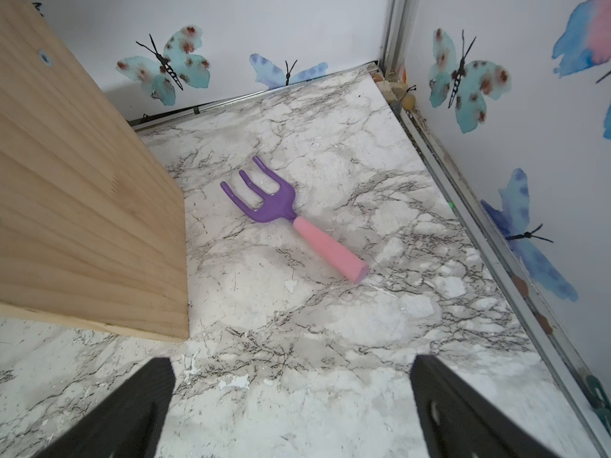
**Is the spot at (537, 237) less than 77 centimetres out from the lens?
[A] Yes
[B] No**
A

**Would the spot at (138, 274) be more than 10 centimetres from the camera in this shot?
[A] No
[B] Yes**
B

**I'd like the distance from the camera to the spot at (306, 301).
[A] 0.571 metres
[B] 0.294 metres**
B

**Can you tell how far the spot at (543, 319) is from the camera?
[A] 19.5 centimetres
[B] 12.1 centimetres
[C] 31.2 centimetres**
C

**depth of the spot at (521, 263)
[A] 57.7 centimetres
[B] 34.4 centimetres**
B

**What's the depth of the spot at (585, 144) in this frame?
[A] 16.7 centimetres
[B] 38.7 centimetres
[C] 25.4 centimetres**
C

